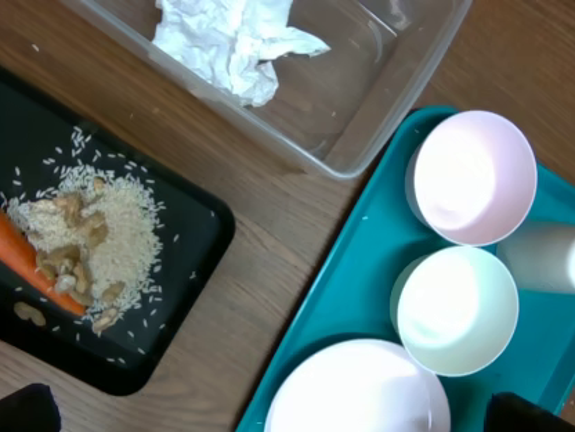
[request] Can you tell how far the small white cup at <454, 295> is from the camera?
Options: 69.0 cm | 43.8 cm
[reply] 43.8 cm
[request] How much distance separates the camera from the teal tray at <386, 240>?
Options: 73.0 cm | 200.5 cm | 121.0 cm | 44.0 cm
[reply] 44.0 cm
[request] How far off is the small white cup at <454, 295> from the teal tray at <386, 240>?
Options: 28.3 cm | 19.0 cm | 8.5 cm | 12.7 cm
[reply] 8.5 cm
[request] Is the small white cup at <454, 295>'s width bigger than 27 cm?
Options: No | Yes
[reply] No
